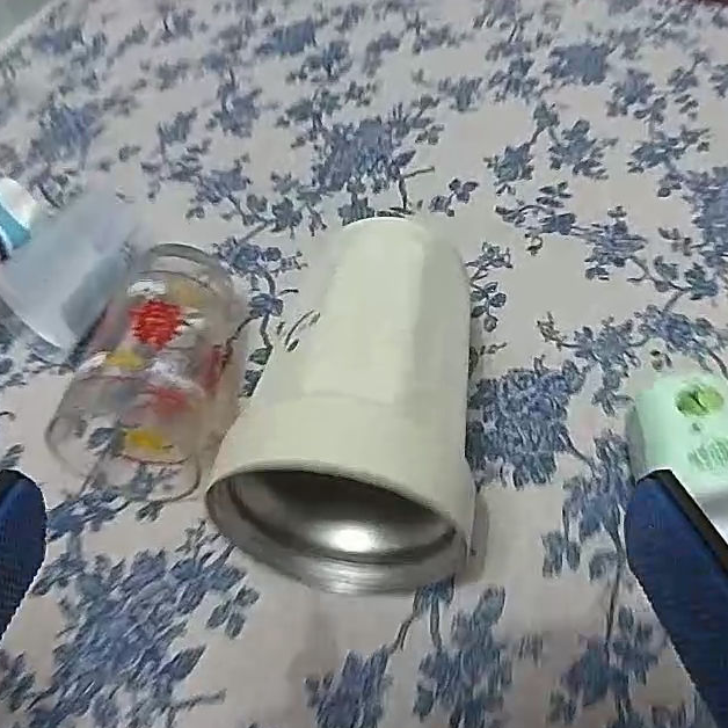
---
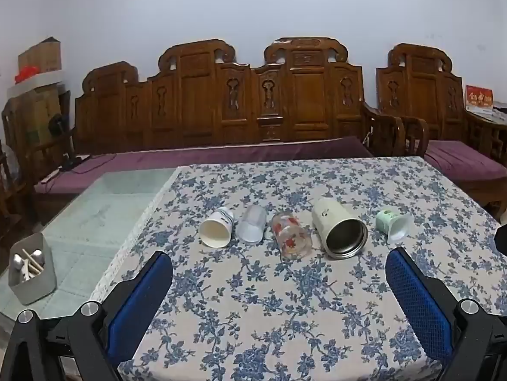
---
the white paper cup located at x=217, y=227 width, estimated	7 centimeters
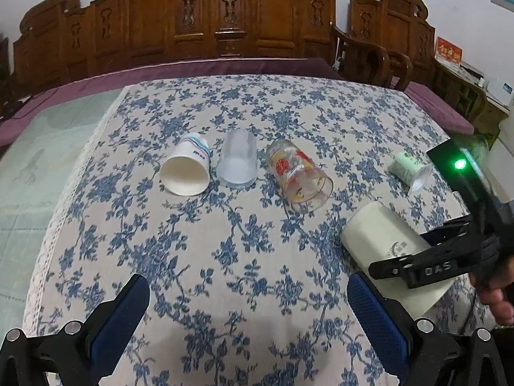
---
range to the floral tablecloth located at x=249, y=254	30 centimeters
